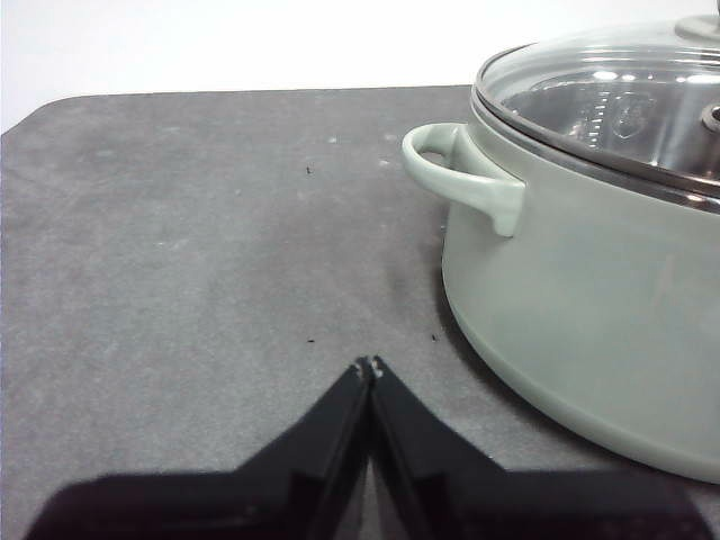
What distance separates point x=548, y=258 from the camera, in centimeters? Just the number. 20.2
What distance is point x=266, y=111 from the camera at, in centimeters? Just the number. 65.2
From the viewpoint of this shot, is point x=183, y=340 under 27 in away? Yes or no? yes
